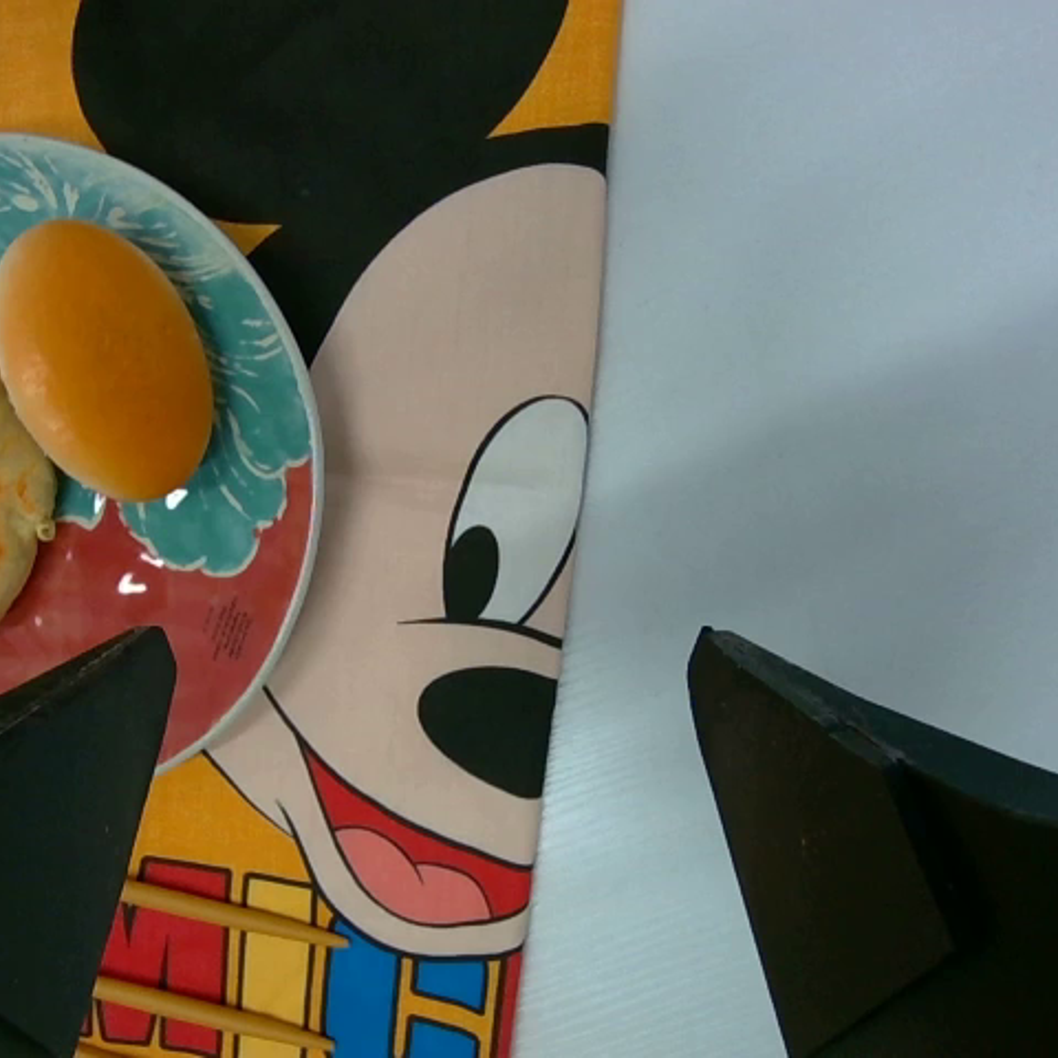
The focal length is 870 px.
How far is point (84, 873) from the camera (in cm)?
11.5
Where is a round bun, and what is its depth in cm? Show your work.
Pixel: (95, 340)
Edge pixels: (45, 224), (159, 496)
Span in pixels = sqrt((159 - 45)^2 + (496 - 224)^2) = 295 px
Real span ≈ 8.3 cm
Depth = focal length * real span / span in pixels = 870 * 8.3 / 295 = 24.5 cm
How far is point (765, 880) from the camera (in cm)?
11.2
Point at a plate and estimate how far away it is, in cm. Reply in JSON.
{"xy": [208, 563], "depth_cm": 28.3}
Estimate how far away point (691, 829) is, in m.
0.275
